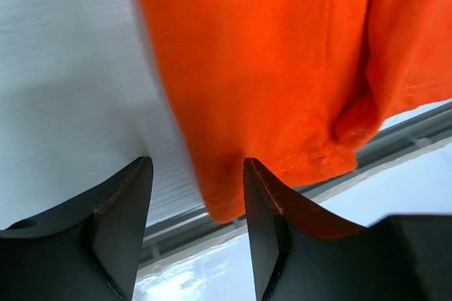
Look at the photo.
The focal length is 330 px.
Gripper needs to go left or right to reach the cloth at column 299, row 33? Right
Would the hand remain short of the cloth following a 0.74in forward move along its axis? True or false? True
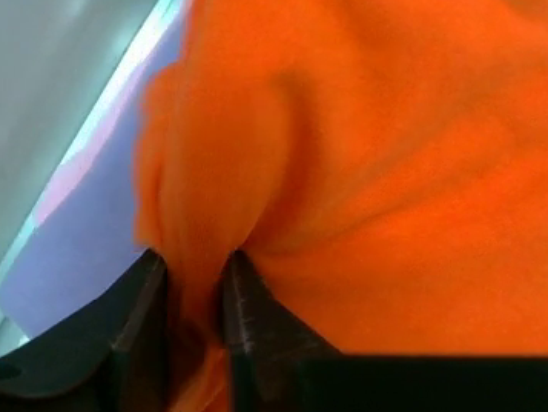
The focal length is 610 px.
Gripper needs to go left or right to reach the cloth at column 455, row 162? Right
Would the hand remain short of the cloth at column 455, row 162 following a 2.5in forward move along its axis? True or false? False
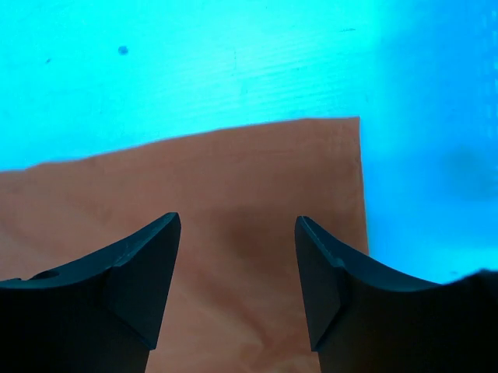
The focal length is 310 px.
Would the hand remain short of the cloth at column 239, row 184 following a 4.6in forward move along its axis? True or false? False
